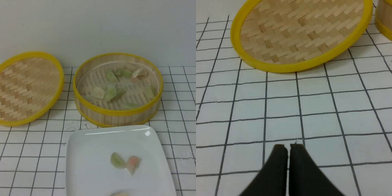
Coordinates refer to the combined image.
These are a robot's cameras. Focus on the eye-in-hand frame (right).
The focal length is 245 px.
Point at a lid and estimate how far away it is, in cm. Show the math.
Position in the image: (298, 35)
Edges: (230, 36), (360, 36)
Apparent size = 360 - 230 = 130 px
Actual size: about 23.0 cm
Distance = focal length * actual size / apparent size = 245 * 23.0 / 130 = 43.3 cm
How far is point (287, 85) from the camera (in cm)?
37.1
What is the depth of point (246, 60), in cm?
41.4
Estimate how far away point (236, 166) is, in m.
0.272
